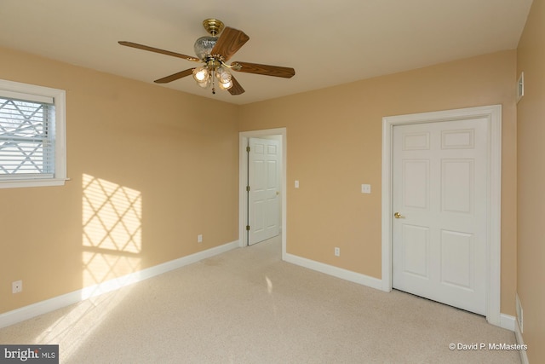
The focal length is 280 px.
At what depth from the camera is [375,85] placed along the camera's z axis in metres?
3.26

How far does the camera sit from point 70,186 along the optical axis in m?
2.89

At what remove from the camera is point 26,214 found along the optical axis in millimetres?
2609

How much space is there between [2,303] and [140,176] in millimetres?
1708

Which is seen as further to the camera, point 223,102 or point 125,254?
point 223,102

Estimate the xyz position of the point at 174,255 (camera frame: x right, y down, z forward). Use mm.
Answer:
(-1384, 1039, 3912)

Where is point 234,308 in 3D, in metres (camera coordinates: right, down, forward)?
(-0.39, 1.30, 2.84)

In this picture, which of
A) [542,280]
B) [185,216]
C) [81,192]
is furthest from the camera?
[185,216]

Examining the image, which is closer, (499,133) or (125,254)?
(499,133)

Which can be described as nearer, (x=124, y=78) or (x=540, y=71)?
(x=540, y=71)

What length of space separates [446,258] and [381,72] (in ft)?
6.98

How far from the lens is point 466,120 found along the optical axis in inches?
107

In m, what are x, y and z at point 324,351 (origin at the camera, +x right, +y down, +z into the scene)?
(0.41, 1.34, 2.18)

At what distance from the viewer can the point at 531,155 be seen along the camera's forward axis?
72.3 inches

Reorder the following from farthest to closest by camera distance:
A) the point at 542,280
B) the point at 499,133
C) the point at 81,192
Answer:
the point at 81,192, the point at 499,133, the point at 542,280

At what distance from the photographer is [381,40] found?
2314mm

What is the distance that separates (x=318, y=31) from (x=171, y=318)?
286 cm

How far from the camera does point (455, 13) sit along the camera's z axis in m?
1.90

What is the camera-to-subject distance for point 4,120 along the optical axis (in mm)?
2527

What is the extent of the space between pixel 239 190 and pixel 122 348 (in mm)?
2984

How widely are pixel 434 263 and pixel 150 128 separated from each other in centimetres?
373

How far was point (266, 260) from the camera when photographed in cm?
427

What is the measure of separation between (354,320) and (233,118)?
3.50 metres
